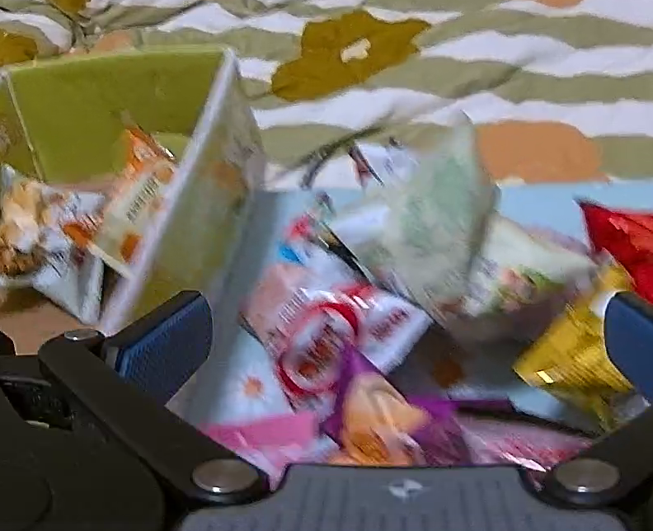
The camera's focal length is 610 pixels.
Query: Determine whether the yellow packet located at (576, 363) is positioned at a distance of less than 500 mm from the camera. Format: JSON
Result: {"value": true}
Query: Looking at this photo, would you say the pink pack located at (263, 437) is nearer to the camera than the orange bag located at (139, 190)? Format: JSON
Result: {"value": true}
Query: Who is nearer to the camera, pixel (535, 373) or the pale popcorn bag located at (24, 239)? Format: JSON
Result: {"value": "pixel (535, 373)"}
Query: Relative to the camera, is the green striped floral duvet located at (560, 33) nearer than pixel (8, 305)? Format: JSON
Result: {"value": false}
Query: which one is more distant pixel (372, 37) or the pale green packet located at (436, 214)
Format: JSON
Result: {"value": "pixel (372, 37)"}
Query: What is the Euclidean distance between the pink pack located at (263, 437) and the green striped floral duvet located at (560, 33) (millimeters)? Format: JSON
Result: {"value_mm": 780}
